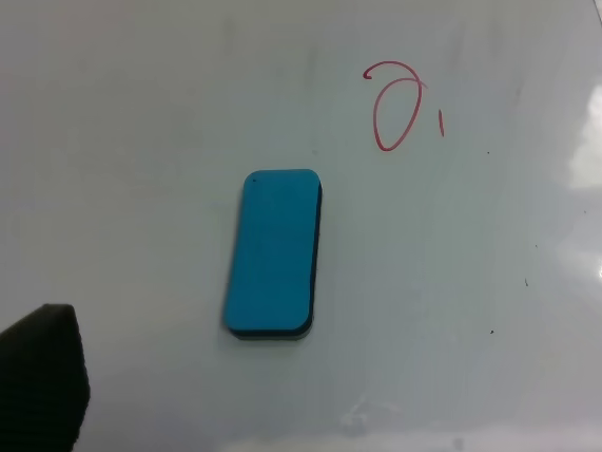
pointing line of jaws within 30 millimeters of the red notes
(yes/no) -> No.
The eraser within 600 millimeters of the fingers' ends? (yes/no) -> Yes.
